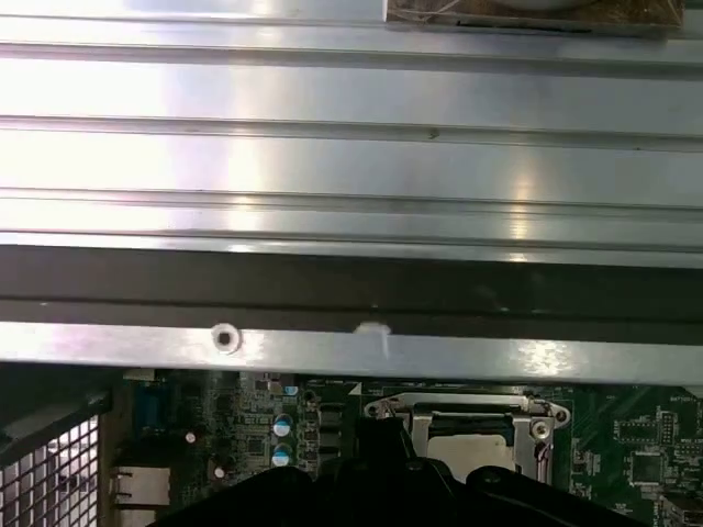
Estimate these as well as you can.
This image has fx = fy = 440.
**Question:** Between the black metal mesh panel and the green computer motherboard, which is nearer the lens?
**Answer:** Of the black metal mesh panel and the green computer motherboard, the one nearer the lens is the black metal mesh panel.

